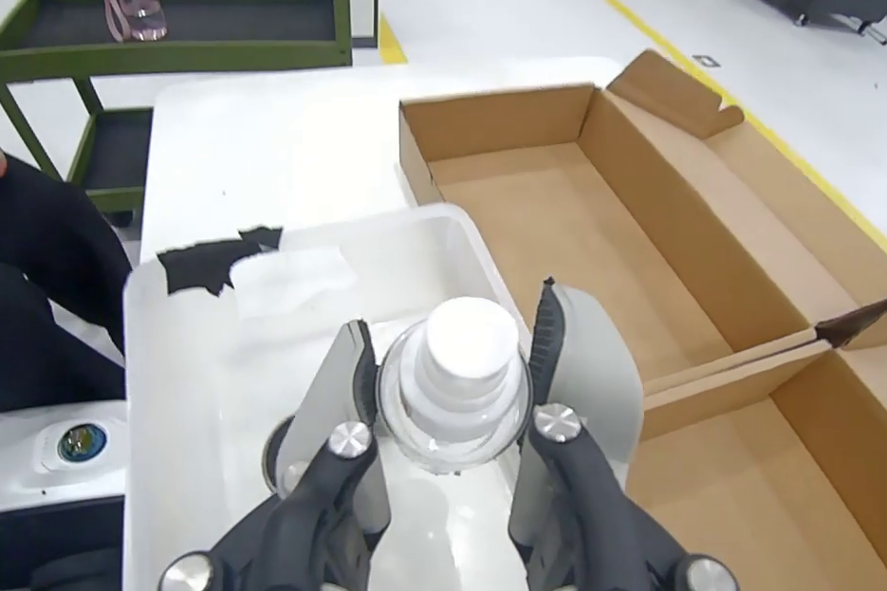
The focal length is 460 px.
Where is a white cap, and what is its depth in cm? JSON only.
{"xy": [461, 367], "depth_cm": 9.6}
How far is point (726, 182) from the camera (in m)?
0.460
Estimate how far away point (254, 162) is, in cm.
44.3
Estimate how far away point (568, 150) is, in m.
0.492
